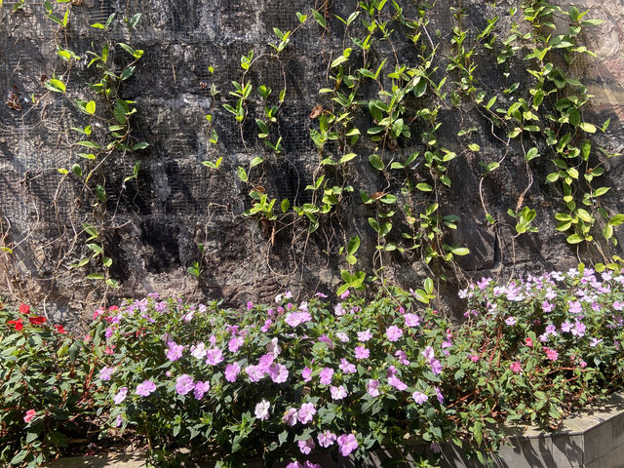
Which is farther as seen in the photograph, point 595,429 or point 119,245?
point 119,245

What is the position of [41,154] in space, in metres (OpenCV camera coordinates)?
(-1.34, -0.39, 2.18)

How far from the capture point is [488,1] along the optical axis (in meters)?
2.40

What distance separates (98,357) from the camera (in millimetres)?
1677

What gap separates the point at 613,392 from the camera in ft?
6.22

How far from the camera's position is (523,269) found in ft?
8.00

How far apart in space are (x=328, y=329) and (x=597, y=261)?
176cm

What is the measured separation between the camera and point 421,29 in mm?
2361

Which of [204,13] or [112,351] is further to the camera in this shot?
[204,13]

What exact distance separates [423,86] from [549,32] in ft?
2.64

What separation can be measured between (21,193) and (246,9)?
1.46 metres

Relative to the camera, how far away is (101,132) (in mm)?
2205

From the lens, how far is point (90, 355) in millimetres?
1733

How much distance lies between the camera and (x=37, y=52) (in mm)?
2188

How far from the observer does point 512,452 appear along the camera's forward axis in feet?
5.29

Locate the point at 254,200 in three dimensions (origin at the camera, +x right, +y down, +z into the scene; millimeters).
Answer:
(-293, -173, 2264)

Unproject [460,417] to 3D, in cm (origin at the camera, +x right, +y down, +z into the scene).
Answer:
(54, 67, 161)

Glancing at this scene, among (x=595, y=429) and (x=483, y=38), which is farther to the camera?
(x=483, y=38)

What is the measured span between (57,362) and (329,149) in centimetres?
155

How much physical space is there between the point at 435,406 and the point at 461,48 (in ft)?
5.94

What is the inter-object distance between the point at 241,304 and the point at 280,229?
1.44 ft
